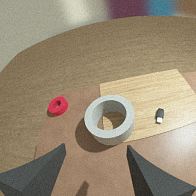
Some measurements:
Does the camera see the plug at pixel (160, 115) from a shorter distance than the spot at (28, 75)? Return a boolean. True
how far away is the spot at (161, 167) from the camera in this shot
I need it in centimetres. Around 18.1 centimetres.
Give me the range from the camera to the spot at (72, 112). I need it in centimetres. Around 33.8 centimetres.
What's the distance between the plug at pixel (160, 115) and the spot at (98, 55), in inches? Around 69.1 inches.
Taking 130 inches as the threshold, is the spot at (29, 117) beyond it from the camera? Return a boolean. False
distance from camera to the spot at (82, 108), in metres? Around 0.339 metres.
